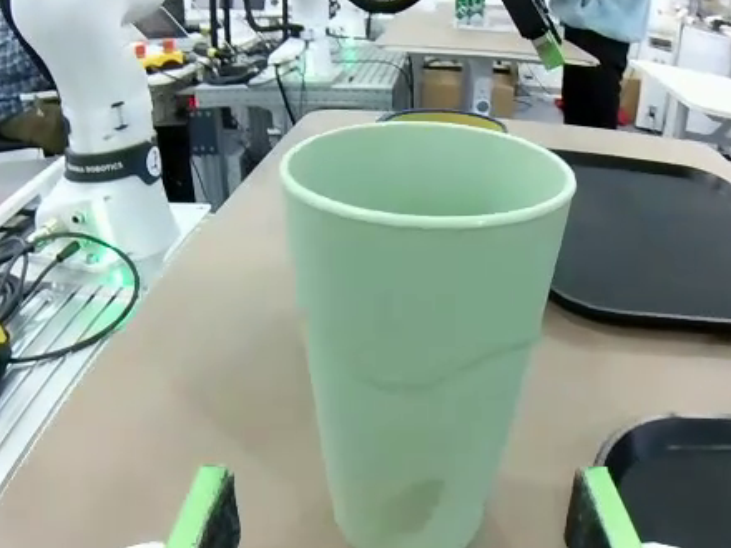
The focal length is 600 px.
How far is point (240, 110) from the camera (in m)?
1.882
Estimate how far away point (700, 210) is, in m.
0.567
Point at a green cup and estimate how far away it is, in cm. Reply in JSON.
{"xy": [426, 228], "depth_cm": 13.7}
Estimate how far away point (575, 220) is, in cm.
52.0
